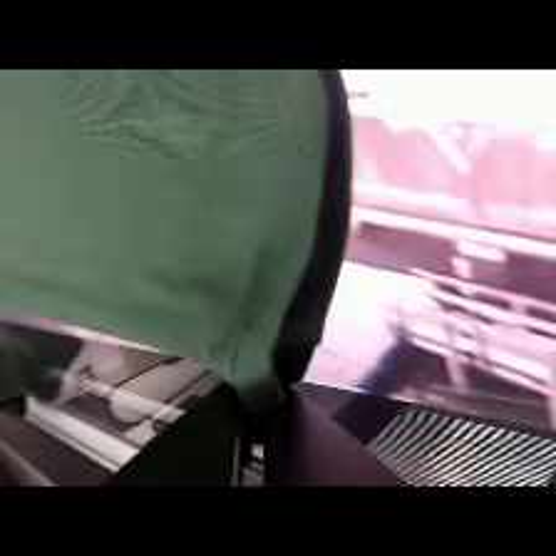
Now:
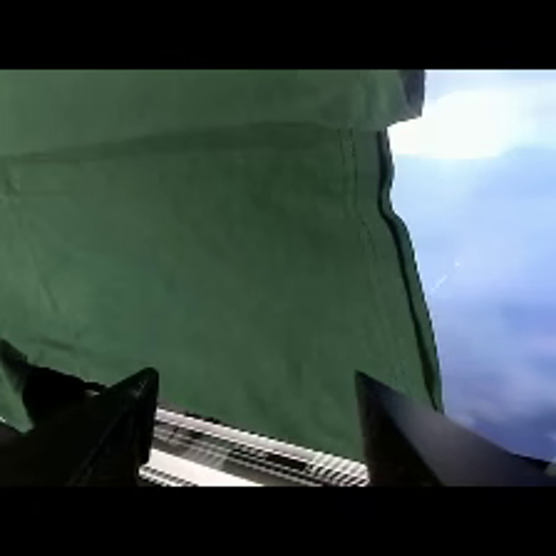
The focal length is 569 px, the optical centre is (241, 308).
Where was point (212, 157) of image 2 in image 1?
out of view
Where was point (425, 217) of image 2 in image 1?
out of view
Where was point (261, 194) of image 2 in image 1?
out of view
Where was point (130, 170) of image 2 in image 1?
out of view
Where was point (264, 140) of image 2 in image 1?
out of view
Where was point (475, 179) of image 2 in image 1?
out of view
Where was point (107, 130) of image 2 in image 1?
out of view
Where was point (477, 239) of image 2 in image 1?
out of view
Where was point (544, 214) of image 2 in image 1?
out of view
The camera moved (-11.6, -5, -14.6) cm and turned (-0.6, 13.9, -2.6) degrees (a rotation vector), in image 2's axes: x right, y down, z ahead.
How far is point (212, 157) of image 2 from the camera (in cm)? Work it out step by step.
In image 1: out of view, so can't triangulate
Estimated depth ~ 33.4 cm
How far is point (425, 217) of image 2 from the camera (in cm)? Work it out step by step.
In image 1: out of view, so can't triangulate
Estimated depth ~ 27.5 cm
